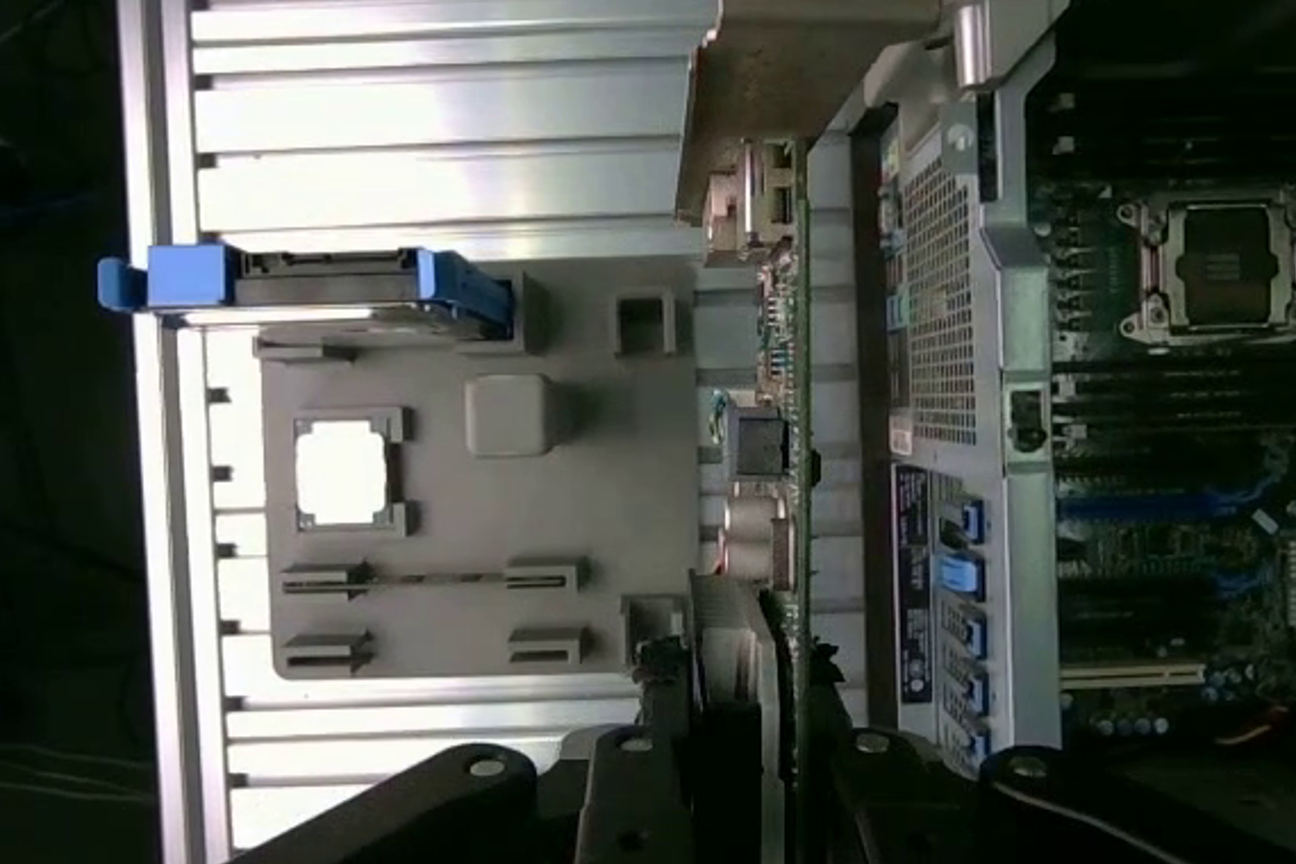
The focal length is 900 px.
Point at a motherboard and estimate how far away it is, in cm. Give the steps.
Location: (1226, 221)
Opposite edges: (1221, 81), (1236, 708)
Span in pixels = sqrt((1236 - 1221)^2 + (708 - 81)^2) = 627 px
Actual span ≈ 30.7 cm
Distance = focal length * actual span / span in pixels = 900 * 30.7 / 627 = 44.1 cm
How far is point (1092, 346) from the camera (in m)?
0.435
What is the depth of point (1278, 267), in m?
0.432
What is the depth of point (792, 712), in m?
0.122
